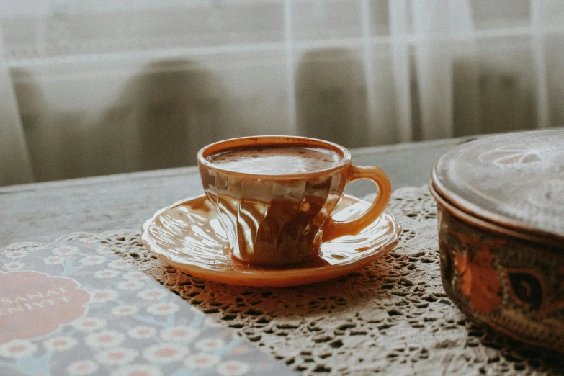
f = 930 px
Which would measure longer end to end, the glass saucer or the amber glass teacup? The glass saucer
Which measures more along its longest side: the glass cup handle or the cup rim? The cup rim
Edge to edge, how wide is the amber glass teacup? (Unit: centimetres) Around 6.6 cm
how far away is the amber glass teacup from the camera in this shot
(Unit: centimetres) Around 46.4 cm
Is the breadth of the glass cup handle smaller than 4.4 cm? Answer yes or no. Yes
